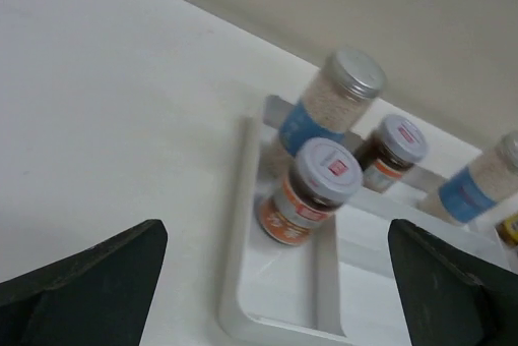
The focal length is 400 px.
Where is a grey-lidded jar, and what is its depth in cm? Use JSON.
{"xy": [509, 166], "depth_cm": 42.9}
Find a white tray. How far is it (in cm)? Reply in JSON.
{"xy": [321, 298], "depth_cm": 36.3}
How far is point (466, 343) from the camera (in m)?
0.084
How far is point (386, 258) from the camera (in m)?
0.418
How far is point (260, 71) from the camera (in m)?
0.552
